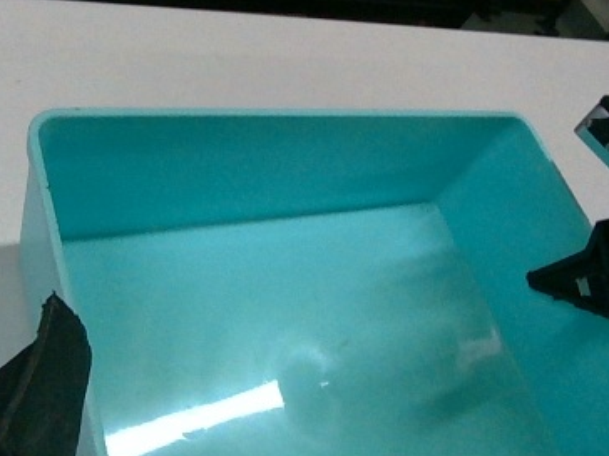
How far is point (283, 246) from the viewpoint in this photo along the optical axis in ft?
1.403

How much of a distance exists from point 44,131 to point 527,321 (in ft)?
1.079

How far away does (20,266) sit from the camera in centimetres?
34.3

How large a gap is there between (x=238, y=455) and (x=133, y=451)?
53 mm

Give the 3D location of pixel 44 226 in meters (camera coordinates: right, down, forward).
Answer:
(-0.098, -0.001, 0.254)

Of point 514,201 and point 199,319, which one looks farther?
point 514,201

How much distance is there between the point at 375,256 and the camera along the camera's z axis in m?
0.461

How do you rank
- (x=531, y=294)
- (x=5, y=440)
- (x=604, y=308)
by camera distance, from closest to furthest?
1. (x=5, y=440)
2. (x=604, y=308)
3. (x=531, y=294)

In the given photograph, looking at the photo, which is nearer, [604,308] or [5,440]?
[5,440]

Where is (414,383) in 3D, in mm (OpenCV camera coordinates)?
(68, 96, 421)

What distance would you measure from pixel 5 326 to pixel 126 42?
0.755 feet

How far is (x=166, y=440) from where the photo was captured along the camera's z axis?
1.093 ft

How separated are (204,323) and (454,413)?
0.551ft

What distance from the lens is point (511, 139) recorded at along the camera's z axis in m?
0.446

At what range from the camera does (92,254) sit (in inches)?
14.33

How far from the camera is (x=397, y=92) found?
582 mm

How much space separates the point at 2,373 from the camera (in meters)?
0.083

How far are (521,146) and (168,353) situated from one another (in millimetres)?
260

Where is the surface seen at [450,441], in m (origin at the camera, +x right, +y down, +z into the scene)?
(0.088, 0.129, 0.410)

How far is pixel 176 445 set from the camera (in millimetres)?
334

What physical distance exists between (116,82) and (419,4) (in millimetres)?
705

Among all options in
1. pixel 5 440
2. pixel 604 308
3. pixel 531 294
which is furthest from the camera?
pixel 531 294

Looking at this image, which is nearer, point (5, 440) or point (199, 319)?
point (5, 440)
